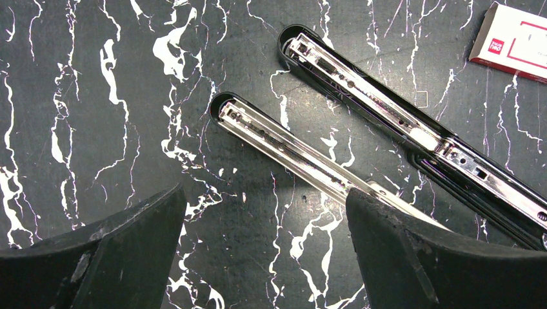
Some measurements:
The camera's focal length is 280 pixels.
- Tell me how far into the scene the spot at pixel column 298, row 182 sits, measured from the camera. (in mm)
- Roughly 233 millimeters
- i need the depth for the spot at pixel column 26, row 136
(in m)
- Roughly 0.240 meters
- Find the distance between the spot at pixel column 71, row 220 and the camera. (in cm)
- Roughly 24.8 centimeters
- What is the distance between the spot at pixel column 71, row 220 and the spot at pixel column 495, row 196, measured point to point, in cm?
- Roughly 34.5 centimeters
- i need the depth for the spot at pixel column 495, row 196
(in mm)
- Roughly 199 millimeters
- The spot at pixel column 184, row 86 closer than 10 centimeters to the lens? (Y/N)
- N
